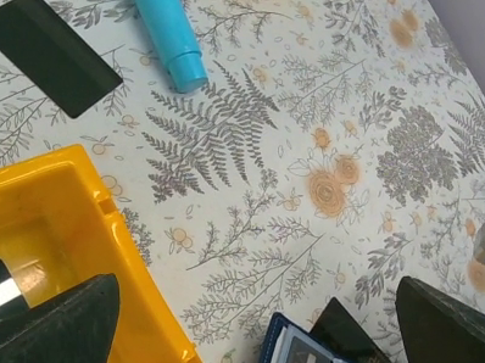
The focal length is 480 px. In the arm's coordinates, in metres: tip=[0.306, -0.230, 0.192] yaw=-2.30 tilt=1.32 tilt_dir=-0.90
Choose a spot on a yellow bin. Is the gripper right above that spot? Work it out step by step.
Yellow bin: pixel (43, 214)
Spot straight below the gripper: (97, 352)
Gap right in the image ≈ -0.046 m
Gap up in the image ≈ 0.072 m
Image right, in the arm's axes = (cos(yaw), sin(yaw)) = (cos(-2.30), sin(-2.30)) = (-0.666, -0.746)
Image up, in the arm's axes = (-sin(yaw), cos(yaw)) = (0.746, -0.666)
Move = gap right × image right + gap up × image up = -0.046 × (-0.666, -0.746) + 0.072 × (0.746, -0.666) = (0.084, -0.014) m
Goal = tip + move = (0.306, -0.230) + (0.084, -0.014) = (0.390, -0.244) m
Length of the move = √(0.084² + (-0.014)²) = 0.085 m
Lined up (within 0.02 m)? 0.085 ≥ 0.02, so no
